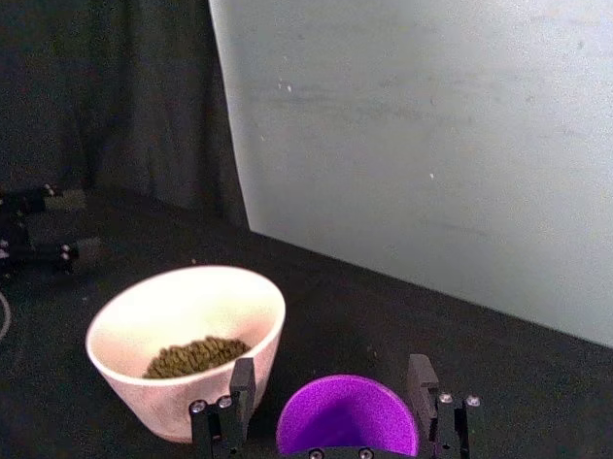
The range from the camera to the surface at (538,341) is 34.9 centimeters.
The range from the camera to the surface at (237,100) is 91.3 centimeters.
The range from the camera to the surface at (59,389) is 31.8 centimeters.
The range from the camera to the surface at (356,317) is 39.0 centimeters.
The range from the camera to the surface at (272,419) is 28.3 centimeters.
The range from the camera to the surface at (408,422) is 18.9 centimeters.
